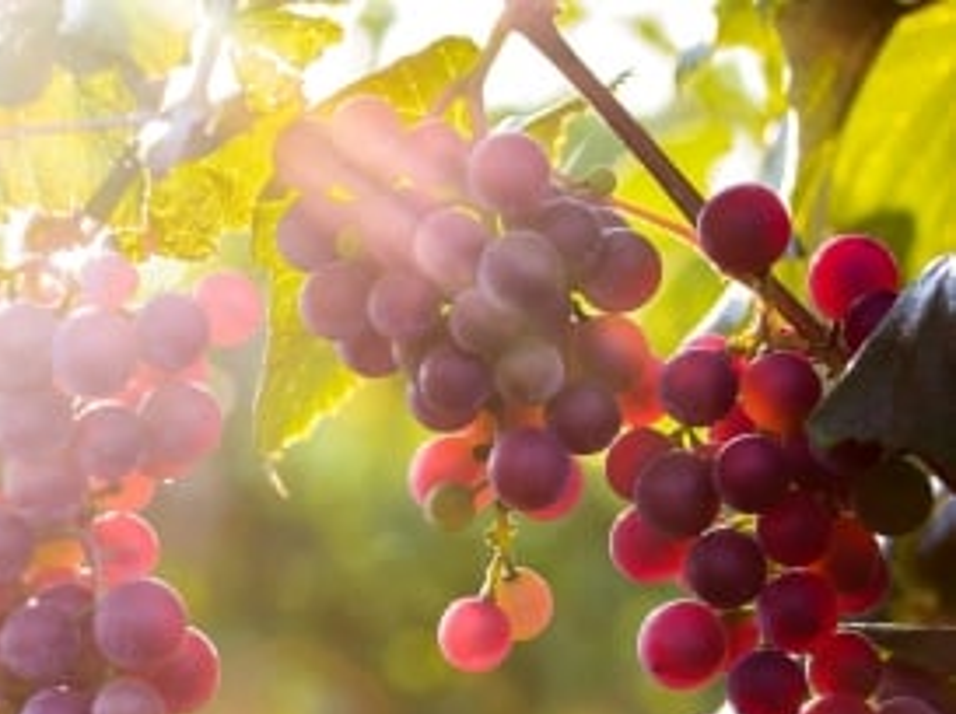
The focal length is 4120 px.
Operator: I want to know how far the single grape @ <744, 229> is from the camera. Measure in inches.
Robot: 30.2 in
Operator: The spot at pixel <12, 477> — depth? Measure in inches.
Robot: 30.0 in
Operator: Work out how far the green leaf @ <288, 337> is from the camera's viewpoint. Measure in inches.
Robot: 34.0 in
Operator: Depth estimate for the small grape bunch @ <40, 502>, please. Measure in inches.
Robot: 29.9 in
